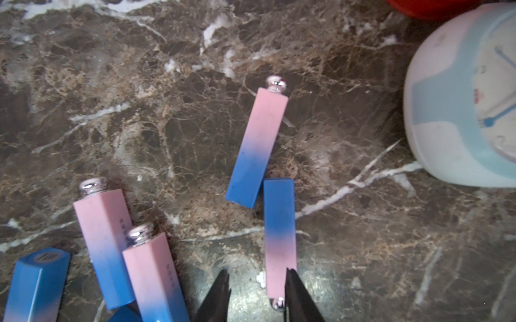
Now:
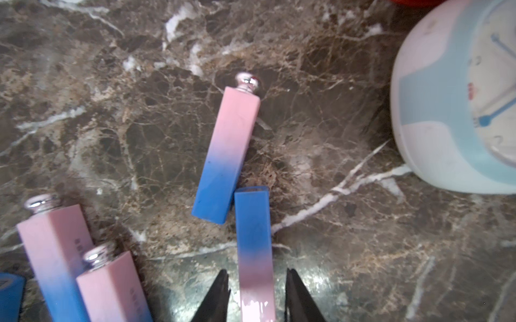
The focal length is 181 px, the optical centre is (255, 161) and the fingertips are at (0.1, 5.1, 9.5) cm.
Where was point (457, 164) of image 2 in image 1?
[464, 160]
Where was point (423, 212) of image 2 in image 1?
[431, 206]
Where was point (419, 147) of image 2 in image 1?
[430, 144]
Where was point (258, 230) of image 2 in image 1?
[284, 216]
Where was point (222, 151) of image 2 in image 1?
[254, 144]
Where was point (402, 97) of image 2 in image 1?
[415, 99]
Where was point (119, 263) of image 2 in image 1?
[157, 241]
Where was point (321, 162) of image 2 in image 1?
[339, 157]
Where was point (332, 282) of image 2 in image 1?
[347, 267]
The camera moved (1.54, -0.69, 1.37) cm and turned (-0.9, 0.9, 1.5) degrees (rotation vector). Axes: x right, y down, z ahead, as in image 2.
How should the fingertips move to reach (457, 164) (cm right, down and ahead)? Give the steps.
Same point in image 1: (464, 160)
Lens distortion: small
With the camera's turn undone = (464, 160) rotated by (0.9, -0.9, -1.5) degrees = (457, 152)
Shift in y = 152 - 164 = -12 px
Pixels from centre = 152 - 161 = -9 px
Depth = (focal length * move down - pixels from centre * move ahead) / shift = (181 * (-0.69) - (-9) * 1.37) / (-12) = (-124.89 - (-12.33)) / (-12) = -112.56 / (-12) = 9.4 cm
Right of the camera = (x - centre x) * depth / focal length = (457 - 255) * 9.4 / 181 = 10.5 cm
Down from the camera = (y - centre y) * depth / focal length = (164 - 161) * 9.4 / 181 = 0.2 cm
Offset = (right, down, depth) - fingertips = (10.5, 0.2, 9.4) - (0.1, 5.1, 9.5) = (10.4, -4.9, -0.1) cm
Between the fingers? no
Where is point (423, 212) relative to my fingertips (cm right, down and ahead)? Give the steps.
Same point in image 1: (431, 206)
Lens distortion: small
With the camera's turn undone = (431, 206) rotated by (0.9, -0.9, -1.5) degrees = (426, 198)
Shift in y = 198 - 212 = -14 px
Pixels from centre = 198 - 161 = 37 px
Depth = (focal length * move down - pixels from centre * move ahead) / shift = (181 * (-0.69) - 37 * 1.37) / (-14) = (-124.89 - 50.69) / (-14) = -175.58 / (-14) = 12.5 cm
Right of the camera: about 11.6 cm
Down from the camera: about 3.3 cm
Offset = (right, down, depth) - fingertips = (11.6, 3.3, 12.5) - (0.1, 5.1, 9.5) = (11.5, -1.8, 3.0) cm
Between the fingers? no
